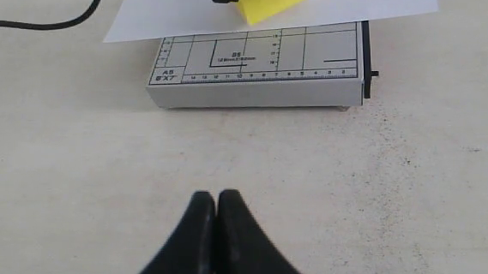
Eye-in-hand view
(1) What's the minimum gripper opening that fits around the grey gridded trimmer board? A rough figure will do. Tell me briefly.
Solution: Looks like 67 millimetres.
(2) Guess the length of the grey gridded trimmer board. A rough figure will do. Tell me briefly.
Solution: It comes to about 176 millimetres.
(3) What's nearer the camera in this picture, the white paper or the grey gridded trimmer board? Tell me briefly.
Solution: Looks like the grey gridded trimmer board.
